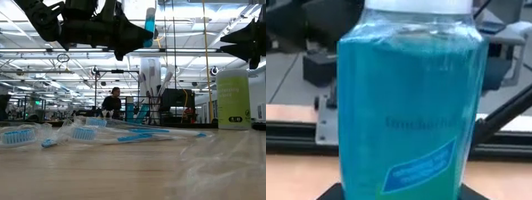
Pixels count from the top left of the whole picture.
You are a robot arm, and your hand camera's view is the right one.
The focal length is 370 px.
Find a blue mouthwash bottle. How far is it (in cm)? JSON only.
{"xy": [413, 139], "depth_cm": 7.7}
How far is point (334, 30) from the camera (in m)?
0.29
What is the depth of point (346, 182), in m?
0.09
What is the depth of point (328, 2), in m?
0.28
